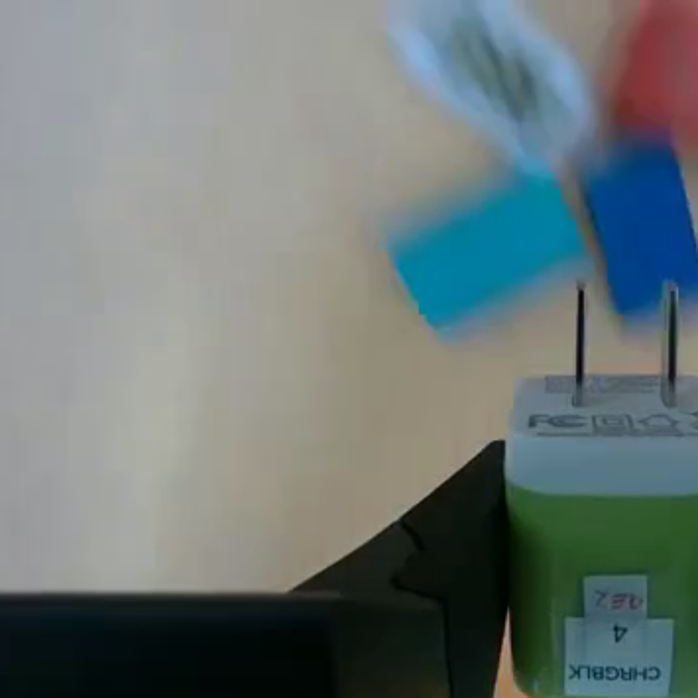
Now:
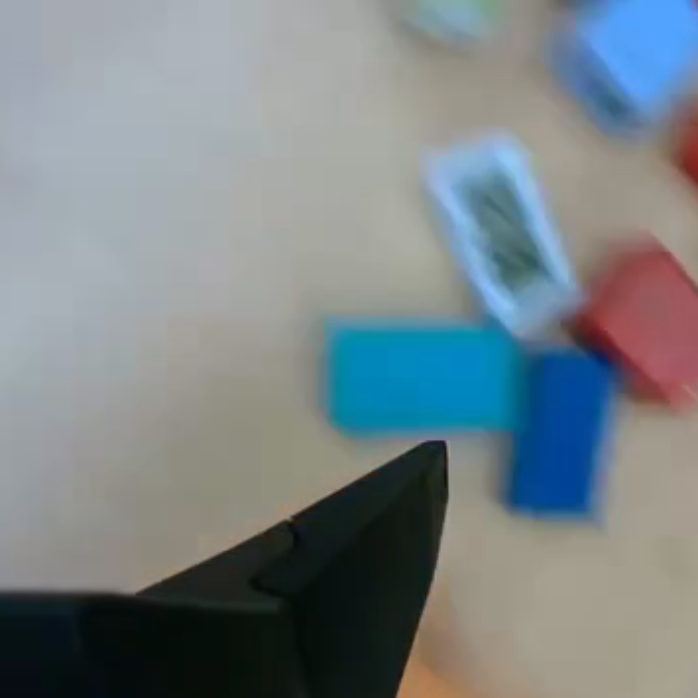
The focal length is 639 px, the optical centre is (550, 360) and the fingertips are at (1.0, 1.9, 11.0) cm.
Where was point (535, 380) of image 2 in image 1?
[591, 196]
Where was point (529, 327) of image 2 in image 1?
[564, 146]
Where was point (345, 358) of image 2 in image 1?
[413, 265]
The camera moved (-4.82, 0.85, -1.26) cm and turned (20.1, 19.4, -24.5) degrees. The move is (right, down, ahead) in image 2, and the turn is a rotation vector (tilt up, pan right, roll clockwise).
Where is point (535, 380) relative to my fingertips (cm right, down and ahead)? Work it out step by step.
Same point in image 1: (591, 196)
Lens distortion: small
With the camera's turn undone = (591, 196) rotated by (-20.1, -19.4, 24.5) degrees = (394, 403)
Disparity in x = 394 − 535 = -141 px
Pixels from centre = 394 − 550 = -156 px
Depth = (focal length × move right − pixels from centre × move ahead) ÷ disparity = (639 × (-4.82) − (-156) × (-1.26)) ÷ (-141) = (-3079.98 − 196.56) ÷ (-141) = -3276.54 ÷ (-141) = 23.2 cm
Right of the camera = (x − centre x) × depth ÷ focal length = (535 − 550) × 23.2 ÷ 639 = -0.5 cm
Down from the camera = (y − centre y) × depth ÷ focal length = (380 − 360) × 23.2 ÷ 639 = 0.7 cm
Offset = (right, down, depth) − fingertips = (-0.5, 0.7, 23.2) − (1.0, 1.9, 11.0) = (-1.5, -1.2, 12.2) cm
Would the fingertips close on that exact spot? no
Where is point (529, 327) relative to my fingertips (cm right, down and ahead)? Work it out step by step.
Same point in image 1: (564, 146)
Lens distortion: small
With the camera's turn undone = (564, 146) rotated by (-20.1, -19.4, 24.5) degrees = (391, 348)
Disparity in x = 391 − 529 = -138 px
Pixels from centre = 391 − 550 = -159 px
Depth = (focal length × move right − pixels from centre × move ahead) ÷ disparity = (639 × (-4.82) − (-159) × (-1.26)) ÷ (-138) = (-3079.98 − 200.34) ÷ (-138) = -3280.32 ÷ (-138) = 23.8 cm
Right of the camera = (x − centre x) × depth ÷ focal length = (529 − 550) × 23.8 ÷ 639 = -0.8 cm
Down from the camera = (y − centre y) × depth ÷ focal length = (327 − 360) × 23.8 ÷ 639 = -1.2 cm
Offset = (right, down, depth) − fingertips = (-0.8, -1.2, 23.8) − (1.0, 1.9, 11.0) = (-1.8, -3.1, 12.8) cm
Would the fingertips close on that exact spot? no
